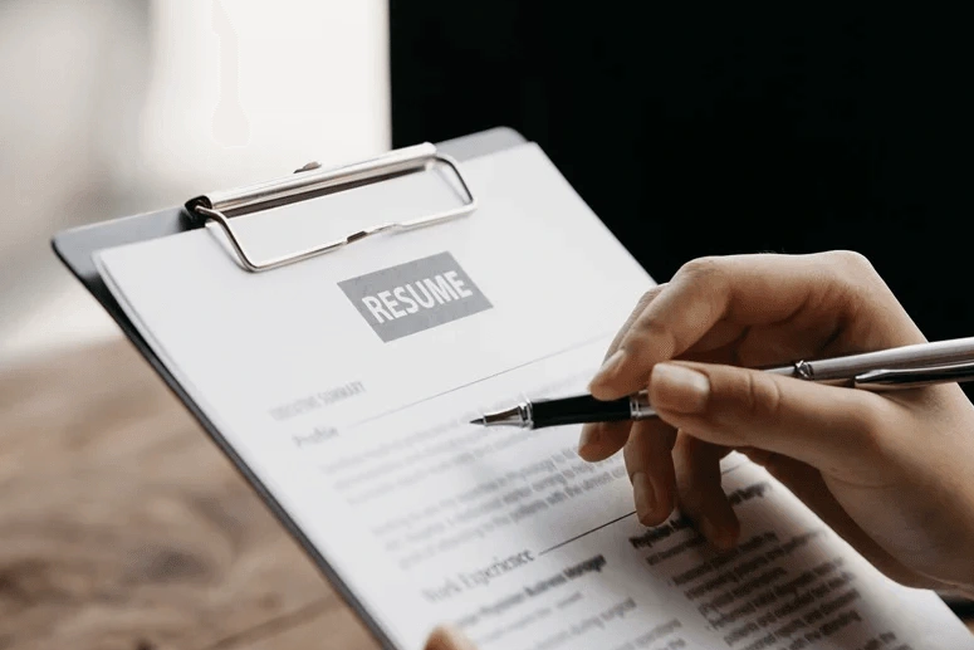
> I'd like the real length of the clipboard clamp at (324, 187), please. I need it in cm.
11.0 centimetres.
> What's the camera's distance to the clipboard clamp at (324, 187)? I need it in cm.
73.7 centimetres.
